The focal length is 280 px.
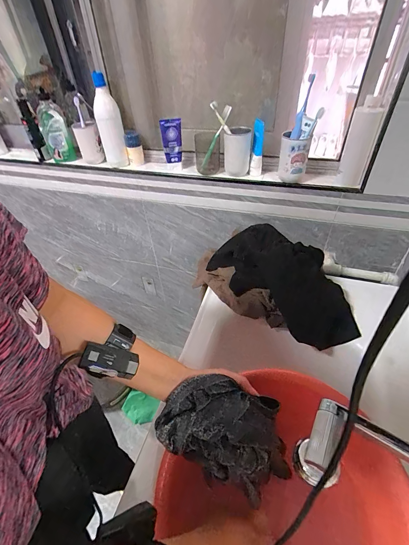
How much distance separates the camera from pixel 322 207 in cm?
82.0

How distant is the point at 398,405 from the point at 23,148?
146.9 cm

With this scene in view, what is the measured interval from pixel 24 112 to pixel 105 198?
1.180 feet

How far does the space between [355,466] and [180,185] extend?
2.708ft

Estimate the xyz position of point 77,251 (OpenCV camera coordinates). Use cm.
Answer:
(-58.6, -9.5, 127.9)

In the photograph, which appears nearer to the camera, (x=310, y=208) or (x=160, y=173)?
(x=310, y=208)

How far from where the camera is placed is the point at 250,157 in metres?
0.835

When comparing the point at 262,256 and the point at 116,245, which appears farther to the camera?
the point at 116,245

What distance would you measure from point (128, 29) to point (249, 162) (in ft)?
1.566

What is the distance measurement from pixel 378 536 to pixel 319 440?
22.9 cm

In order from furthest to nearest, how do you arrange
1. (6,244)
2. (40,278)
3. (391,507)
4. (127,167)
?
(127,167), (391,507), (40,278), (6,244)

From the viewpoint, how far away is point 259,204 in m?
0.876

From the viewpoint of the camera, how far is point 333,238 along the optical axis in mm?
872

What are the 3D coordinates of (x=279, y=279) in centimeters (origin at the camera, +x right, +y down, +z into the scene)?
(15.3, 1.5, 57.1)

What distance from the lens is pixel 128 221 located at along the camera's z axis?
3.476ft

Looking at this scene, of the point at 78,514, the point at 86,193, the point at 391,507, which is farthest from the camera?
the point at 86,193

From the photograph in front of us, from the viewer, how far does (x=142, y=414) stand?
4.085 feet

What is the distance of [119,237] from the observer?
112.6 cm

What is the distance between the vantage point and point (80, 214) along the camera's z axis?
1.114 m

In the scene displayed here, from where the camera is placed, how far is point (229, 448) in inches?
14.19

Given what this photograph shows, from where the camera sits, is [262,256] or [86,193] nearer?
[262,256]

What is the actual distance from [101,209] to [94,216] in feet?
0.172

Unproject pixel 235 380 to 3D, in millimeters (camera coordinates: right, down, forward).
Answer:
(45, 160, 414)
